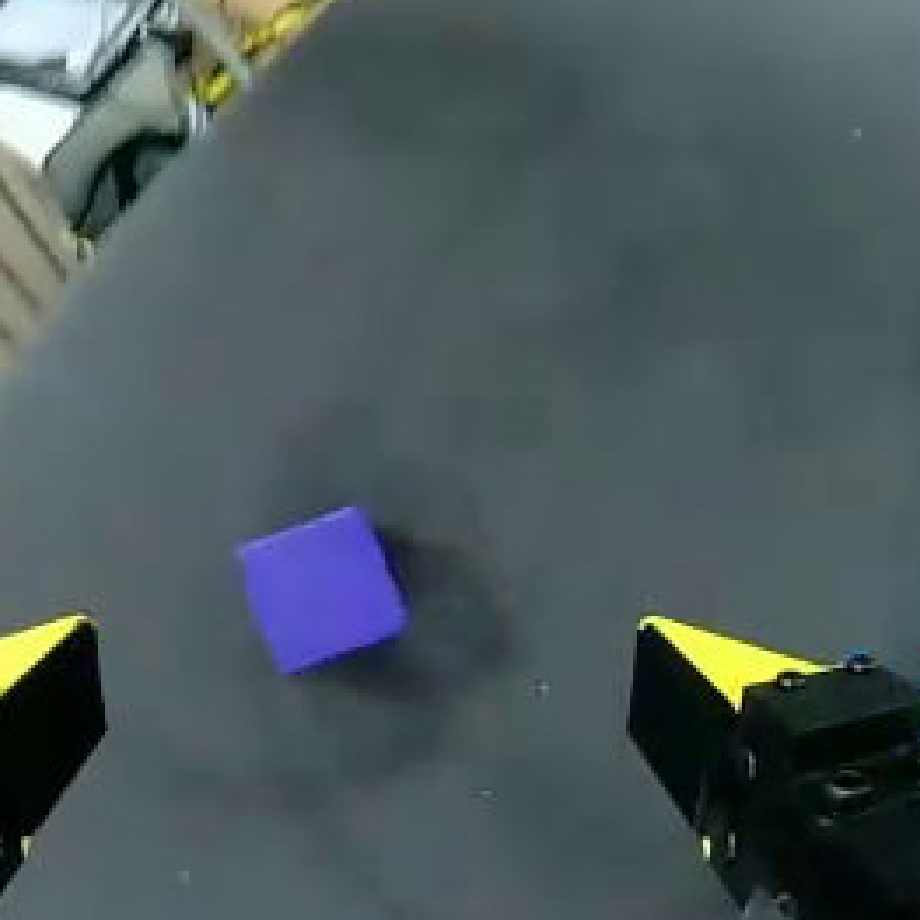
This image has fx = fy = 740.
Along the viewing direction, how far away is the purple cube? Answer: The z-distance from the camera to the purple cube is 15.0 cm.
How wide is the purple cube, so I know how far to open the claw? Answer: The breadth of the purple cube is about 3.0 cm.
